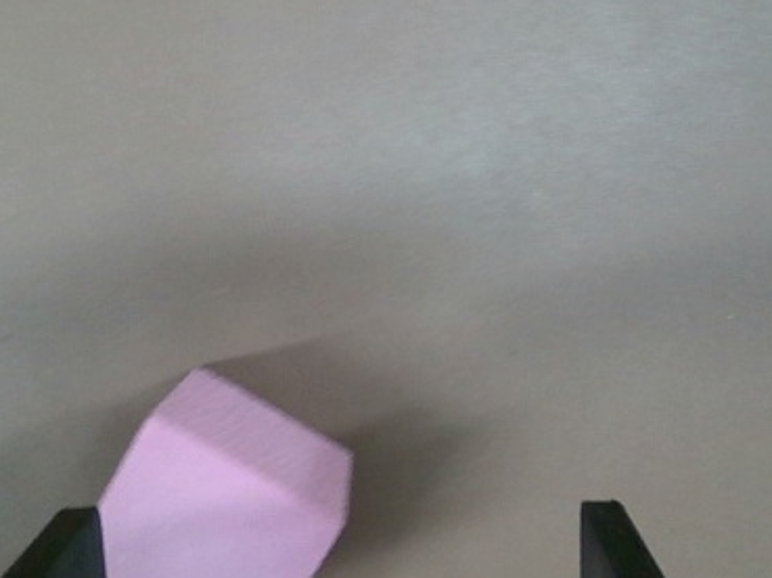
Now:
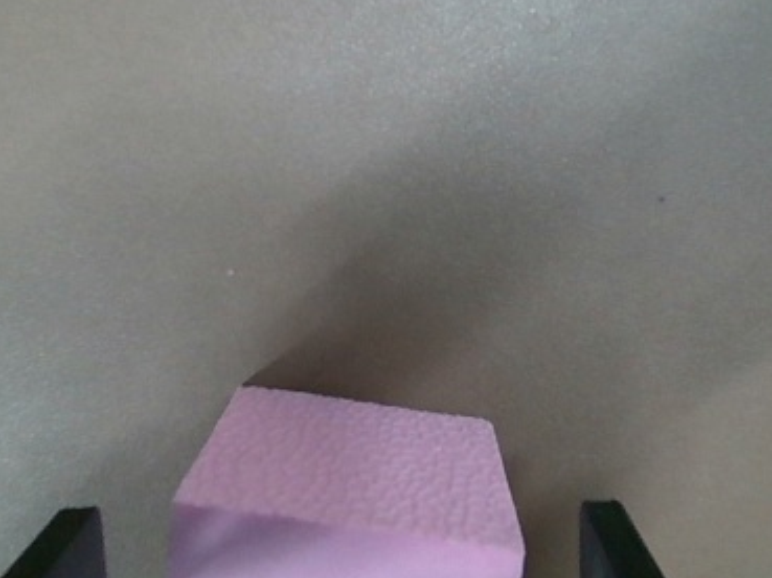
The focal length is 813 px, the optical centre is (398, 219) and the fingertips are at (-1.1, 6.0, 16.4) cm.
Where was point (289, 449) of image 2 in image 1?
[223, 415]
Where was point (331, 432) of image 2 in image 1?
[251, 416]
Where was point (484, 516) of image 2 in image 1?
[329, 496]
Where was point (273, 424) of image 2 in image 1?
[215, 396]
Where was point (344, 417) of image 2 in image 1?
[261, 411]
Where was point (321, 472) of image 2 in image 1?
[239, 436]
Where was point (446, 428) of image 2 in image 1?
[324, 444]
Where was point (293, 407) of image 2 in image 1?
[230, 392]
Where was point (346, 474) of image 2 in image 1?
[253, 443]
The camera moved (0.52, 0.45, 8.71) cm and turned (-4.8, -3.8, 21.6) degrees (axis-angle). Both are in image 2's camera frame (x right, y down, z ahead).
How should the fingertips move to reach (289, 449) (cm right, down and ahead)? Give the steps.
Match in image 1: (223, 415)
Lens distortion: small
Corrected for the turn = (223, 415) rotated by (4.8, 3.8, -21.6) degrees = (349, 383)
Parallax in y = 383 − 449 = -66 px
Pixels from centre = 383 − 219 = 164 px
Depth = (focal length × move down − pixels from centre × move ahead) ÷ parallax = (813 × 0.45 − 164 × 8.71) ÷ (-66) = (365.85 − 1428.44) ÷ (-66) = -1062.59 ÷ (-66) = 16.1 cm
Right of the camera = (x − centre x) × depth ÷ focal length = (289 − 398) × 16.1 ÷ 813 = -2.2 cm
Down from the camera = (y − centre y) × depth ÷ focal length = (449 − 219) × 16.1 ÷ 813 = 4.6 cm
Offset = (right, down, depth) − fingertips = (-2.2, 4.6, 16.1) − (-1.1, 6.0, 16.4) = (-1.1, -1.4, -0.3) cm
Is that point where the fingertips would close? maybe
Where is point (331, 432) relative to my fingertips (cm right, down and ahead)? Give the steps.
Match in image 1: (251, 416)
Lens distortion: small
Corrected for the turn = (251, 416) rotated by (4.8, 3.8, -21.6) degrees = (375, 375)
Parallax in y = 375 − 432 = -57 px
Pixels from centre = 375 − 219 = 156 px
Depth = (focal length × move down − pixels from centre × move ahead) ÷ parallax = (813 × 0.45 − 156 × 8.71) ÷ (-57) = (365.85 − 1358.76) ÷ (-57) = -992.91 ÷ (-57) = 17.4 cm
Right of the camera = (x − centre x) × depth ÷ focal length = (331 − 398) × 17.4 ÷ 813 = -1.4 cm
Down from the camera = (y − centre y) × depth ÷ focal length = (432 − 219) × 17.4 ÷ 813 = 4.6 cm
Offset = (right, down, depth) − fingertips = (-1.4, 4.6, 17.4) − (-1.1, 6.0, 16.4) = (-0.3, -1.4, 1.0) cm
Is that point where the fingertips would close? maybe
